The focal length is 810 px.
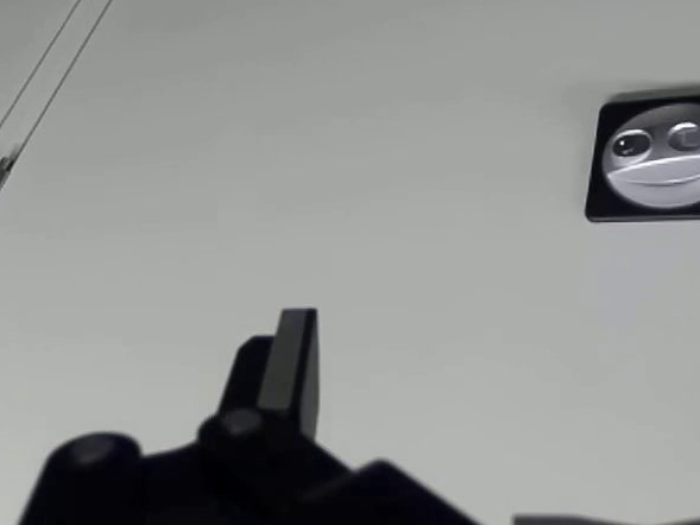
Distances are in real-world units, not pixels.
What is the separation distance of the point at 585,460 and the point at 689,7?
30.8 cm

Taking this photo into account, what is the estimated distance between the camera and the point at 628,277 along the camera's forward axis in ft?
1.42

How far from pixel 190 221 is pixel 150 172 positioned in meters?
0.07

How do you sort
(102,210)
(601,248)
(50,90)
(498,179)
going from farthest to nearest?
(50,90) > (102,210) > (498,179) > (601,248)

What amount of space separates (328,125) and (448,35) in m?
0.11

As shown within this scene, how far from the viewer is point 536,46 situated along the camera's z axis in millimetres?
549

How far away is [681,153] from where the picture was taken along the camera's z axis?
431mm

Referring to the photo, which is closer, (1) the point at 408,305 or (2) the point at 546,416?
(2) the point at 546,416

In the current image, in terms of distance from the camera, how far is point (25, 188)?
692 mm

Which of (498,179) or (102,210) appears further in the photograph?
(102,210)

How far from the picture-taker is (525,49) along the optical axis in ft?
1.81

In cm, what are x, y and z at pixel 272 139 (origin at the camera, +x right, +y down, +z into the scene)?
(-5.7, -9.2, 60.8)

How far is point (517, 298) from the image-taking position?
455mm

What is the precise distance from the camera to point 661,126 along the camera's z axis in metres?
0.45

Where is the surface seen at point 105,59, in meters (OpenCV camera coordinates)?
(-0.225, -0.187, 0.753)

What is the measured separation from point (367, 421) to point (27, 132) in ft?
1.51

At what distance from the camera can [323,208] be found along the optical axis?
54.9cm

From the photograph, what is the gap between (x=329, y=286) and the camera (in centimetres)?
51.1

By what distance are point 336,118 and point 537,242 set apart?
195mm

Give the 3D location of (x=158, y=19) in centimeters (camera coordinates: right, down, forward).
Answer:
(-17.7, -22.7, 75.6)

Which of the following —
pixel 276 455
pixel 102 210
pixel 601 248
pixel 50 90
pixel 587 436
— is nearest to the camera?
pixel 276 455

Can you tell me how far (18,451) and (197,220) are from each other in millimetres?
193
